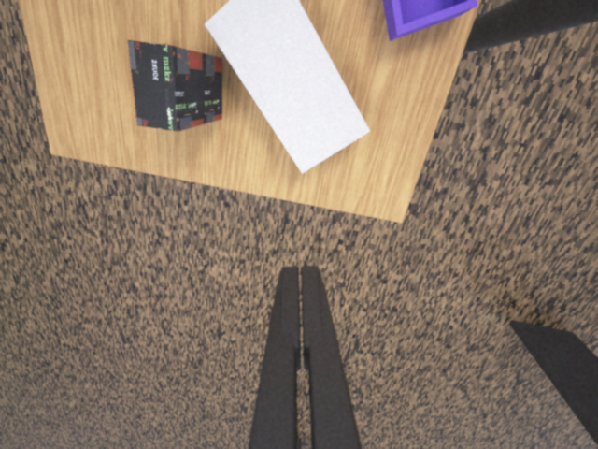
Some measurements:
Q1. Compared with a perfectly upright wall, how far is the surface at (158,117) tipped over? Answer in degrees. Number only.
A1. 90

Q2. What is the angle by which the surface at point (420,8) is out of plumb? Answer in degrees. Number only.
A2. 90

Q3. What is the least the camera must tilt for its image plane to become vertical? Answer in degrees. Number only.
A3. 64

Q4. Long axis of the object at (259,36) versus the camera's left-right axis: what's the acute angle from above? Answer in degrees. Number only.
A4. 56

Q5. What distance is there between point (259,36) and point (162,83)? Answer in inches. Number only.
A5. 5

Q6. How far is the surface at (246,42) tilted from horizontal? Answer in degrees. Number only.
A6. 0

